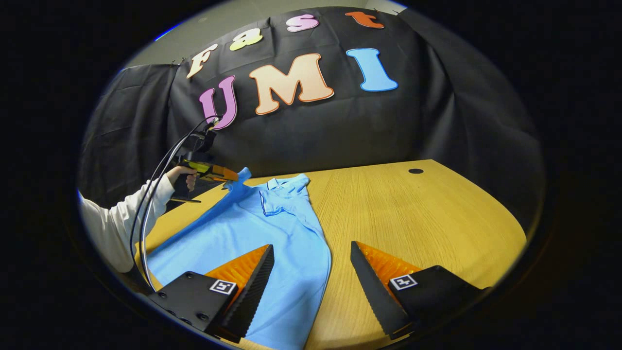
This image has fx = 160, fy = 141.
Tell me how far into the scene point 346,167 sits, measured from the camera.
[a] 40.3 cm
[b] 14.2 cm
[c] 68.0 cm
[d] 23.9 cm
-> [c] 68.0 cm
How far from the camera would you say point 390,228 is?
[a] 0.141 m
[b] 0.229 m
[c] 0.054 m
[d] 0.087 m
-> [b] 0.229 m
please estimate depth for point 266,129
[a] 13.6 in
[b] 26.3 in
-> [b] 26.3 in
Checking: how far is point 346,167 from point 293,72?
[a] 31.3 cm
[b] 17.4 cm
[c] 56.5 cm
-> [c] 56.5 cm
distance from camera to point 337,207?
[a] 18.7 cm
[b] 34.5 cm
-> [b] 34.5 cm
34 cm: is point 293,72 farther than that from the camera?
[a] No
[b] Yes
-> [b] Yes
